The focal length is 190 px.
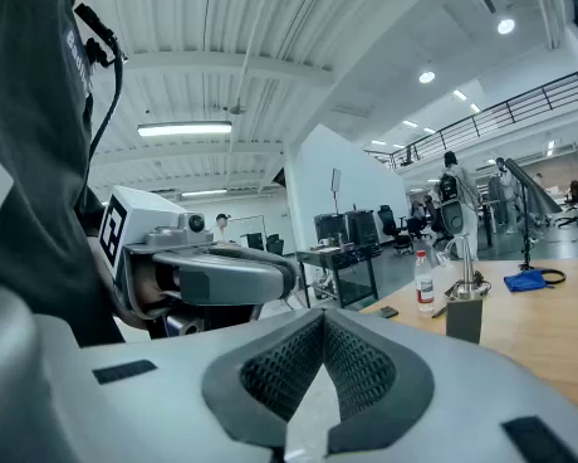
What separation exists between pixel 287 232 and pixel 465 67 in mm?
6231

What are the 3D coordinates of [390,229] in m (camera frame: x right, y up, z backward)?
(2.311, 0.028, -3.948)

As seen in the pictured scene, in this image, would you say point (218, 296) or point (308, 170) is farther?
point (308, 170)

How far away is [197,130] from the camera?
2225mm

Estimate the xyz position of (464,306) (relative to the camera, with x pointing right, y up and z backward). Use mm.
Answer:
(371, -174, -290)

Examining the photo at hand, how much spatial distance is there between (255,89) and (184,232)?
8.336 feet

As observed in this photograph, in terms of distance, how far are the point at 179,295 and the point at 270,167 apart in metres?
4.606

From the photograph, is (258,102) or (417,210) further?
(417,210)

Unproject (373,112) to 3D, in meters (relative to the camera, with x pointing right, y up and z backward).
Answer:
(2.002, 2.990, -3.892)

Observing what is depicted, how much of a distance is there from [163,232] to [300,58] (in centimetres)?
228.2

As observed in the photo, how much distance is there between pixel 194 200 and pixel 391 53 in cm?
542.4

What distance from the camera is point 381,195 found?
4263mm

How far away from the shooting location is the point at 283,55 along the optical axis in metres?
1.521

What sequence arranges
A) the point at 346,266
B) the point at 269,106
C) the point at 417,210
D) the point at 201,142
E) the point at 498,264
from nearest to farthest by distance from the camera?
the point at 498,264, the point at 346,266, the point at 269,106, the point at 201,142, the point at 417,210

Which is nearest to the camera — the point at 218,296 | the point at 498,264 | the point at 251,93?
the point at 218,296

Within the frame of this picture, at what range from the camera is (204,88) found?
186.6 centimetres

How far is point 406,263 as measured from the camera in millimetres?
2788

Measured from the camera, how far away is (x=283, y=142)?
3.450m

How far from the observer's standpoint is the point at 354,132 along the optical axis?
4.293 m

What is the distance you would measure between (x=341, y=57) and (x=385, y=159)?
167.95 inches

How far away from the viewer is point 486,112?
2797 mm

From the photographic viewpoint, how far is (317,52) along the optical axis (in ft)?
4.871
